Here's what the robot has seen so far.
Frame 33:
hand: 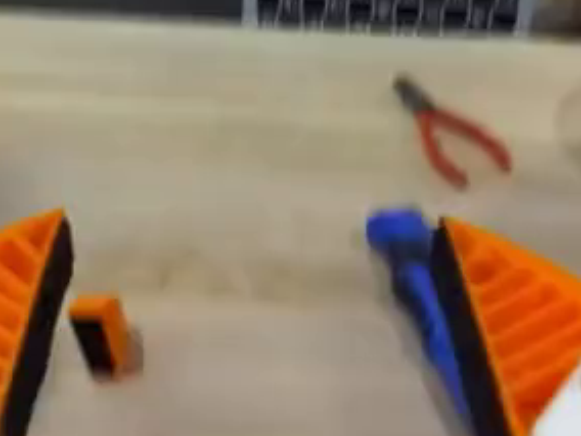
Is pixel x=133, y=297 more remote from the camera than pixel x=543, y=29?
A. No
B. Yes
A
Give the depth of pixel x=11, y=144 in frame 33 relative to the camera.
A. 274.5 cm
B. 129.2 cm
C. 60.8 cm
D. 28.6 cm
C
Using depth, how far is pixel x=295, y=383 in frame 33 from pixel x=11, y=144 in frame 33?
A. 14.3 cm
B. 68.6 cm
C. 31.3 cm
C
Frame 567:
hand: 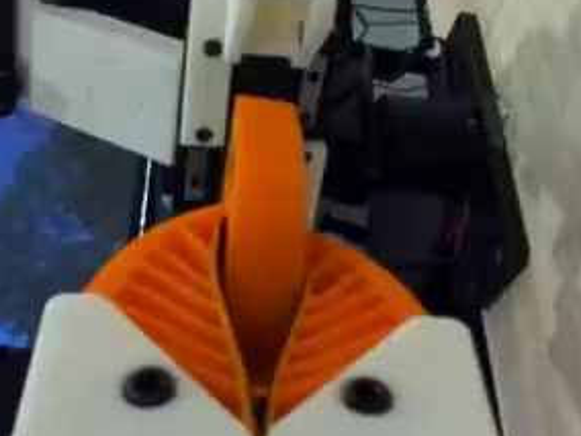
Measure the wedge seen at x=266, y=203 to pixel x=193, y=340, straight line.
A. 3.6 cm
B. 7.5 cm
A
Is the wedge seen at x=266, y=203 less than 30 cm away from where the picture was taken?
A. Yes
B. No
A
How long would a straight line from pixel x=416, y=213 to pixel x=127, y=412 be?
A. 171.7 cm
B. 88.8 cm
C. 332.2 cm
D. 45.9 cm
D
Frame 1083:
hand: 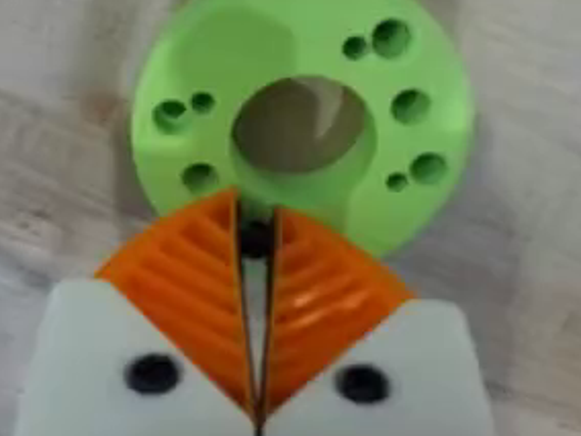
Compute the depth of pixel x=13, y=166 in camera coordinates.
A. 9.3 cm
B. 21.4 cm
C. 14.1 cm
B
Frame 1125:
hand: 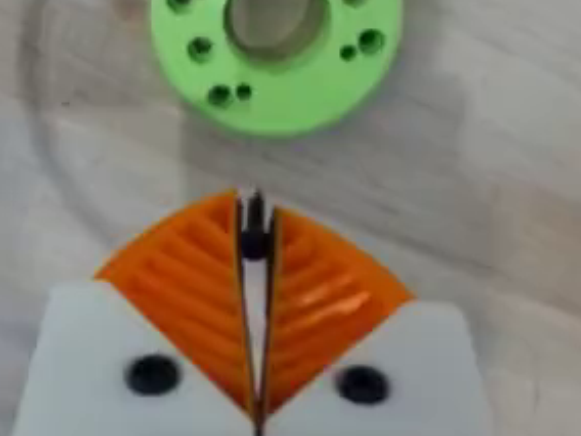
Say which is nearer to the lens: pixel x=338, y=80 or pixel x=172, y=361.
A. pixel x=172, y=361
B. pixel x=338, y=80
A
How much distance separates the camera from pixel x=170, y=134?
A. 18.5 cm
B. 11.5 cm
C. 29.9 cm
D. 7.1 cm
C
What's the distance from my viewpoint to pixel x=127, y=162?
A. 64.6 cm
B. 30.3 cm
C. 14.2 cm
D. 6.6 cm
B
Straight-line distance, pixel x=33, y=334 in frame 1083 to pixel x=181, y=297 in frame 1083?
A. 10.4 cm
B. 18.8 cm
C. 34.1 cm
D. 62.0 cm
A
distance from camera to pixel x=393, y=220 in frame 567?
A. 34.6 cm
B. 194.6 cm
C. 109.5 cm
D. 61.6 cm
D
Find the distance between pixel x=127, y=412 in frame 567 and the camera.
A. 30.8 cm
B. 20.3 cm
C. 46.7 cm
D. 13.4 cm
D
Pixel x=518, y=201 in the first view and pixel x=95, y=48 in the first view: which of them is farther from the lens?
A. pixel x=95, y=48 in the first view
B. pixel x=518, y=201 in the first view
A
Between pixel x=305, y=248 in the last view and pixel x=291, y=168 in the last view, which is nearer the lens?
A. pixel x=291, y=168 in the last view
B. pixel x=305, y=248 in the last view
B
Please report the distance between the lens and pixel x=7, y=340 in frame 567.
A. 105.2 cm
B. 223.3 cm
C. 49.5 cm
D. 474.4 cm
B
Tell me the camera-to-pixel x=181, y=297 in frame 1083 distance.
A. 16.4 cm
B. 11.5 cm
A
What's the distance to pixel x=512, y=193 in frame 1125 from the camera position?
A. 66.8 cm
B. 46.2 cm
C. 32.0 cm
C
